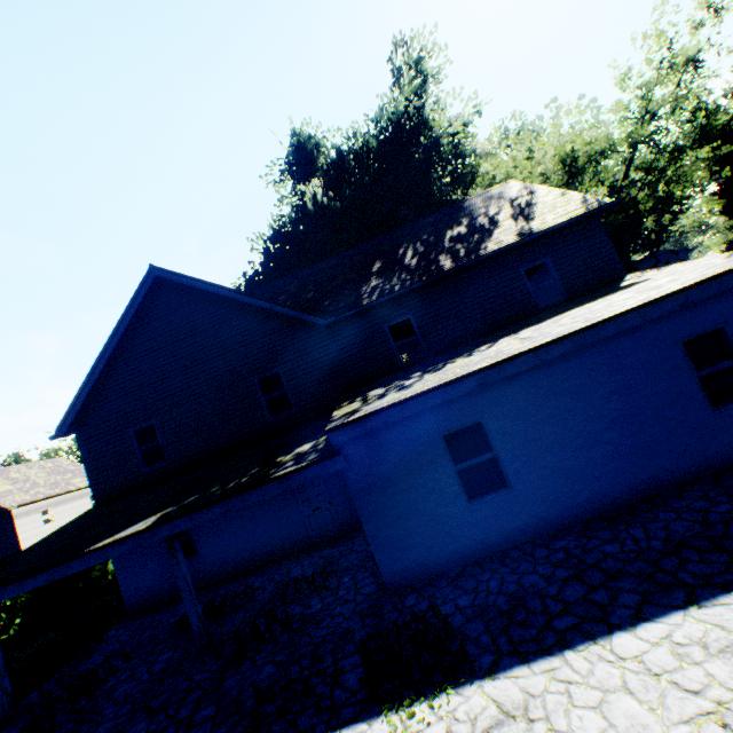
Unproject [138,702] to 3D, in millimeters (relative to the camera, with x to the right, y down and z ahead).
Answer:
(-4340, 6384, 6961)

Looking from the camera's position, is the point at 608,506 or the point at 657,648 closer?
the point at 657,648

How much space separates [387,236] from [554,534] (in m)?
14.8

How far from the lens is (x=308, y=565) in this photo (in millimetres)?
10664

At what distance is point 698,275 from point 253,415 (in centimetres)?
1268

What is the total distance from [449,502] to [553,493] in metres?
2.02

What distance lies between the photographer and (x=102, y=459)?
13.4m

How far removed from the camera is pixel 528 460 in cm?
727

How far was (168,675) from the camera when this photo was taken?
754 cm

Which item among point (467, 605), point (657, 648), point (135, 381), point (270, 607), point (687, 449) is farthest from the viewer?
point (135, 381)

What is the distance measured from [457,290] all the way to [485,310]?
118 centimetres

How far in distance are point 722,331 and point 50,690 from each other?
1729cm

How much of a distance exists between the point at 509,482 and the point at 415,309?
278 inches

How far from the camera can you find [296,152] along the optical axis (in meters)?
28.2

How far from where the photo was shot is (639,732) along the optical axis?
3227mm

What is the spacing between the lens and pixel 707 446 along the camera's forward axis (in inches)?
275

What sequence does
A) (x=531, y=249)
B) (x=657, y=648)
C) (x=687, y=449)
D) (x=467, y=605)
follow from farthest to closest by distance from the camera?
(x=531, y=249)
(x=687, y=449)
(x=467, y=605)
(x=657, y=648)

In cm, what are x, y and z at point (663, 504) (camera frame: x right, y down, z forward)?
(532, 247, 656)

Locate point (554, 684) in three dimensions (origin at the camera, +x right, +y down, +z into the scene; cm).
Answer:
(205, 346, 399)

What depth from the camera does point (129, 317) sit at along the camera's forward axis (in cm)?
1334

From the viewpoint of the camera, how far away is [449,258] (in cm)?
1321

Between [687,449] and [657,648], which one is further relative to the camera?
[687,449]
